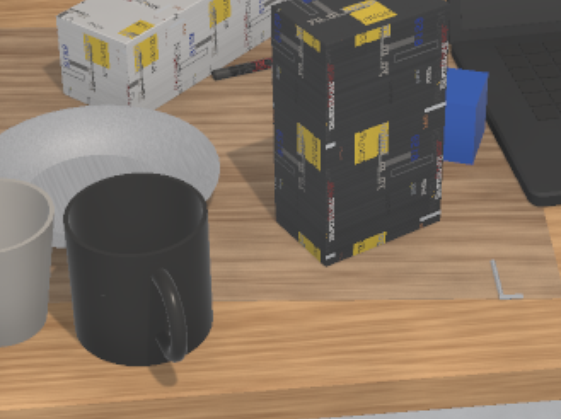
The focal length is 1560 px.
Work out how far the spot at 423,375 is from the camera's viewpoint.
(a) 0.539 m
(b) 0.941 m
b
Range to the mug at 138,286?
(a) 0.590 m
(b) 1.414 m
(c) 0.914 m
c
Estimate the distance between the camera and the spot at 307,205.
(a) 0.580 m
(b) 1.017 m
b
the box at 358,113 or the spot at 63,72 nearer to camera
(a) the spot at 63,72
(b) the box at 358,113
b
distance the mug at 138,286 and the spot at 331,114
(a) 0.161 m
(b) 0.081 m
a
